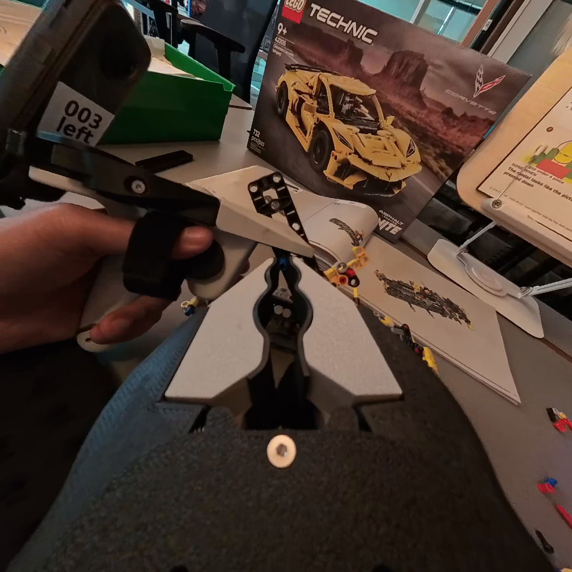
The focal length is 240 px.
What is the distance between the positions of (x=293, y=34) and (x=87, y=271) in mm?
499

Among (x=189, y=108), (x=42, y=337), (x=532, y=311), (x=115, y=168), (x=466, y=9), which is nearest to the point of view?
(x=115, y=168)

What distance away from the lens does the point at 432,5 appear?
3.18 meters

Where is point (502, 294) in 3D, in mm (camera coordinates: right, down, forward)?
(412, 16, 456)

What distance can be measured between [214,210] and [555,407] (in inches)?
18.14

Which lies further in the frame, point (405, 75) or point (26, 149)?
point (405, 75)

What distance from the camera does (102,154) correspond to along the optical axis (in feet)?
0.39

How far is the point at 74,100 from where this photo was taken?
132mm

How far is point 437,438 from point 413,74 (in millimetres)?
467

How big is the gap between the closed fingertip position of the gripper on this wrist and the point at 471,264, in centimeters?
52.1

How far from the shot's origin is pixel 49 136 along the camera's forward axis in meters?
0.11

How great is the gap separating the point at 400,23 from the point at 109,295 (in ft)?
1.58

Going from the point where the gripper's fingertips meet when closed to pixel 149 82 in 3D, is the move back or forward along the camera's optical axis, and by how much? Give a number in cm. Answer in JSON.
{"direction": "forward", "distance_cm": 19.3}

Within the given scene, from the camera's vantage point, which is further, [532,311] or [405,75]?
[532,311]

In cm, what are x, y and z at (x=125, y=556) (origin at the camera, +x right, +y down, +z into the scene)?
(-2.5, 4.2, 3.8)

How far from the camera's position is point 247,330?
85mm

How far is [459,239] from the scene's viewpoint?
2.07 m

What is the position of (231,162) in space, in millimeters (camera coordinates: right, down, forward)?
(-106, -239, 466)

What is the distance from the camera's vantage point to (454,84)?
32.6 centimetres

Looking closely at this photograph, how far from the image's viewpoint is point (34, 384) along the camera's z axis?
0.14 meters

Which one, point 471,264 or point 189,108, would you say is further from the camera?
point 471,264

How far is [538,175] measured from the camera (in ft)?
1.12

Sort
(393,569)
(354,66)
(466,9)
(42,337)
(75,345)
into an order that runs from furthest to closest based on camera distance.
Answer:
(466,9)
(354,66)
(75,345)
(42,337)
(393,569)

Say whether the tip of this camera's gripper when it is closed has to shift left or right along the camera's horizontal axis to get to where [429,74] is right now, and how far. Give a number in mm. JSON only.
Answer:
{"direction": "right", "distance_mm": 200}

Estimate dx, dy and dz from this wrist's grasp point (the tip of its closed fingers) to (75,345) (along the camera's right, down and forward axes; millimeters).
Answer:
(-140, 55, 9)

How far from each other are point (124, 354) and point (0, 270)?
0.10m

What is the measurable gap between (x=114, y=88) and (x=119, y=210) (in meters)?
0.08
